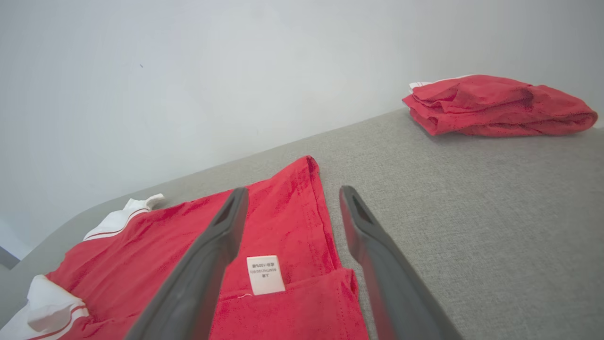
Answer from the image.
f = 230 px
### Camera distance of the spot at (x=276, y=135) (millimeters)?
Around 616 mm.

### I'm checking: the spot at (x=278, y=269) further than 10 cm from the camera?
Yes.

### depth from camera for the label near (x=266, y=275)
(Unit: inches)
I'd estimate 7.2 in.

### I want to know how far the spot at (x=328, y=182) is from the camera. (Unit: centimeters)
Around 29.1 cm.

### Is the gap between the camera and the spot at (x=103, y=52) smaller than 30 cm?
No.

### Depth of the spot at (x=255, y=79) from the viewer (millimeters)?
It's about 546 mm away.

